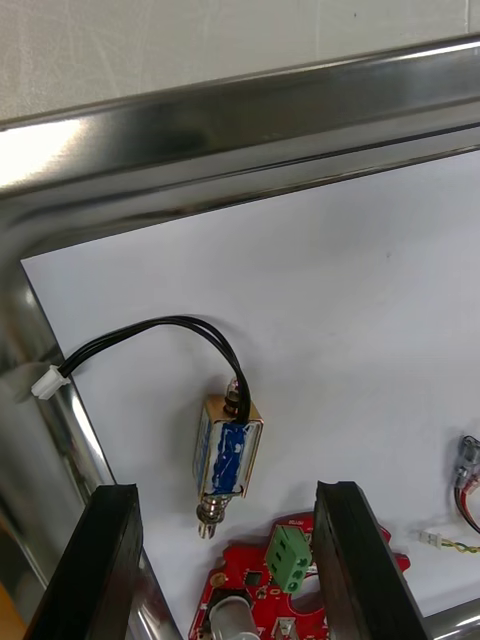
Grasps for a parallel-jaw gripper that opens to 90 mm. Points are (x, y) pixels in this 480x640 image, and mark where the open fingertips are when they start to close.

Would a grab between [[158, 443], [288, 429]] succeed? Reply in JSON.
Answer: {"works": true}

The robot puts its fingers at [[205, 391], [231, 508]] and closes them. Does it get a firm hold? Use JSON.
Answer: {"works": false, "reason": "slips"}

